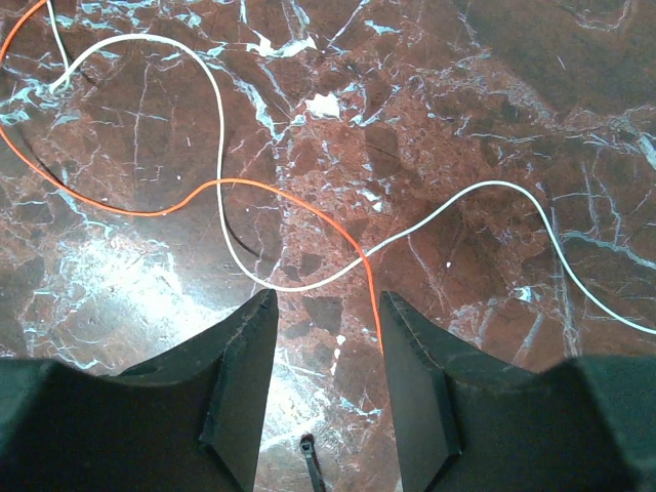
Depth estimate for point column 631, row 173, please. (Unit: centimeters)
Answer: 24cm
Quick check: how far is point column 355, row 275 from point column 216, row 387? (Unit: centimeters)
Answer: 19cm
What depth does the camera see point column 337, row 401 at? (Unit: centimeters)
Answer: 26cm
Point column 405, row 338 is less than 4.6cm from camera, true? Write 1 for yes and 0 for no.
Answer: 0
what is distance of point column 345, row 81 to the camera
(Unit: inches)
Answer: 10in
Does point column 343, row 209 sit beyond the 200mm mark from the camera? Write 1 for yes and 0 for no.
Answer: 1
